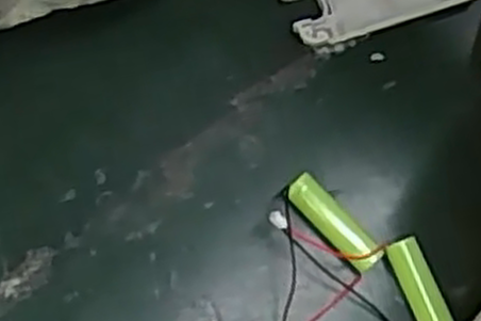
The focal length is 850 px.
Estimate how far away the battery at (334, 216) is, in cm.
38.0
